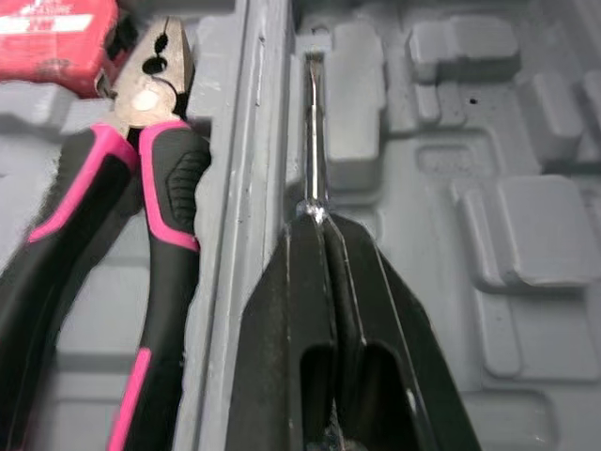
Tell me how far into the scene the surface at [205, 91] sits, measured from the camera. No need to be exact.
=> approximately 12 cm
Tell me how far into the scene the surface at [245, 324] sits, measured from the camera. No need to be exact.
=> approximately 6 cm
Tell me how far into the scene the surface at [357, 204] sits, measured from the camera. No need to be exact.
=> approximately 12 cm
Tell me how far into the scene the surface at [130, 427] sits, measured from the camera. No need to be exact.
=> approximately 8 cm
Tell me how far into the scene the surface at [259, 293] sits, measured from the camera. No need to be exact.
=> approximately 7 cm
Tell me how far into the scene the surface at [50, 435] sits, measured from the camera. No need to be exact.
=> approximately 10 cm
